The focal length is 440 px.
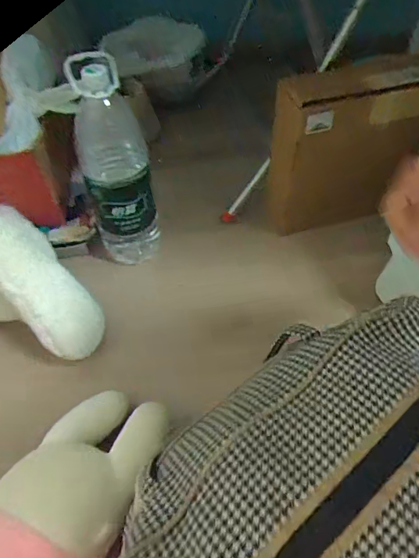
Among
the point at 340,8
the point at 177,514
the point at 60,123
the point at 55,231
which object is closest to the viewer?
the point at 177,514

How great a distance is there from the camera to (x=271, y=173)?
79.3cm

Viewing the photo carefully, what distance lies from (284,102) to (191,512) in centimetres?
55.7

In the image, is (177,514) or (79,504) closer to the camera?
(177,514)

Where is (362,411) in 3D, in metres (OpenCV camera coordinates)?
(0.120, 0.104, 0.344)

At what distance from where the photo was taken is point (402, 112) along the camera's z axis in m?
0.70

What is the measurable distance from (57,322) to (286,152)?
464 mm

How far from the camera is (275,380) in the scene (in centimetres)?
39.8

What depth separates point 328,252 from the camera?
2.604 ft

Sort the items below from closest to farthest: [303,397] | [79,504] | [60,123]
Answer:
[303,397] < [79,504] < [60,123]

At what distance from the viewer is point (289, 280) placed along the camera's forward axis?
779 millimetres

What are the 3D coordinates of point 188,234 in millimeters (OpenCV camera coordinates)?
(-37, -76, 760)

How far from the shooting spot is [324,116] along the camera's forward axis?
25.12 inches

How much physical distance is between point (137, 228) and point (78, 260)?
0.463 feet

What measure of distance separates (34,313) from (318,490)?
432mm

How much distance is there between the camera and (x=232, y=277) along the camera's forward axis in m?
0.77

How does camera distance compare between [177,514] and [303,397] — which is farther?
[303,397]

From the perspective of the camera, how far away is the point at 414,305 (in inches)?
16.45

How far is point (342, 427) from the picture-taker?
1.109ft

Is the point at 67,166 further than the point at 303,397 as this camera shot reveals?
Yes

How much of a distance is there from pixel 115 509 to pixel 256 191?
568mm

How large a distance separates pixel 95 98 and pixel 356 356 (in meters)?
0.45

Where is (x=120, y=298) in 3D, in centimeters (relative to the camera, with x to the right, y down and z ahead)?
(-15.8, 3.6, 78.5)
